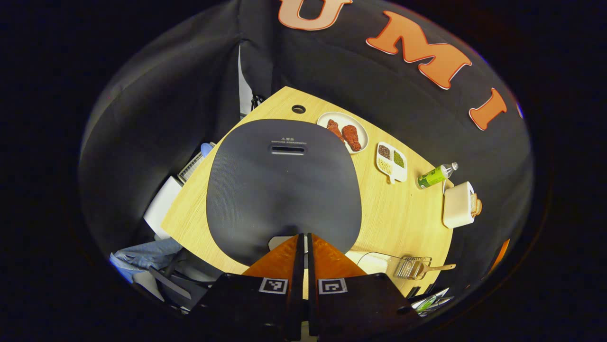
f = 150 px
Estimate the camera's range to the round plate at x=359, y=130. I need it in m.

Approximately 0.56 m

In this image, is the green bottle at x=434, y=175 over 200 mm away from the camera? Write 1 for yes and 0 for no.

1

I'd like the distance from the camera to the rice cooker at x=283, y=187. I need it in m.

Approximately 0.18 m

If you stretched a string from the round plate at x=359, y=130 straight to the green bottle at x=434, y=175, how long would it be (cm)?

Approximately 38 cm

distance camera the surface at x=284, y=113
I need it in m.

Approximately 0.54 m

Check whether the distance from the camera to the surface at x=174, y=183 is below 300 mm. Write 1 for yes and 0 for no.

0

